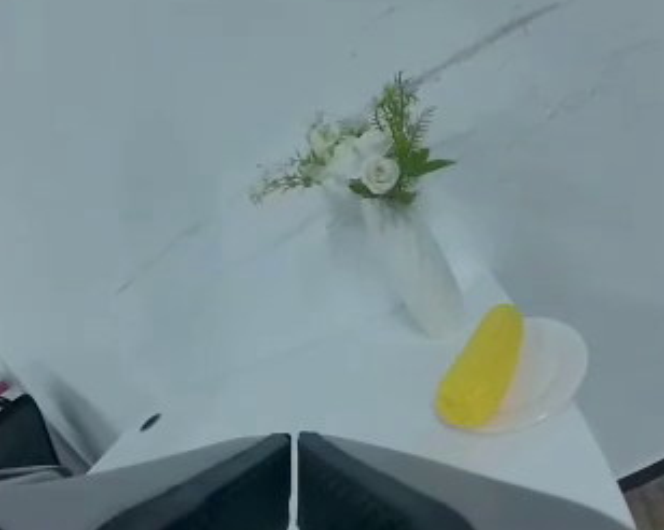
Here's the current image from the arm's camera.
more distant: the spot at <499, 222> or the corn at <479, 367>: The spot at <499, 222>.
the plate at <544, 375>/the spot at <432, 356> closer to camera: The plate at <544, 375>.
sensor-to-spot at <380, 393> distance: 16 inches.
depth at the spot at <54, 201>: 26 inches.
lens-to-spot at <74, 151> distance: 24 inches.
